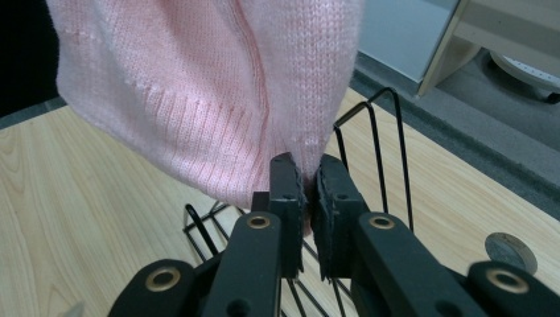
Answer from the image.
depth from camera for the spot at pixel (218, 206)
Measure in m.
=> about 0.334 m
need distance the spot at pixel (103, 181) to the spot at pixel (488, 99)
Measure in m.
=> about 1.639 m
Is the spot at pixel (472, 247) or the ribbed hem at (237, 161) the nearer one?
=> the ribbed hem at (237, 161)
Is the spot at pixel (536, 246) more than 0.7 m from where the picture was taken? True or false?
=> false
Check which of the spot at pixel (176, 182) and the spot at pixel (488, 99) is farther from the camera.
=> the spot at pixel (488, 99)
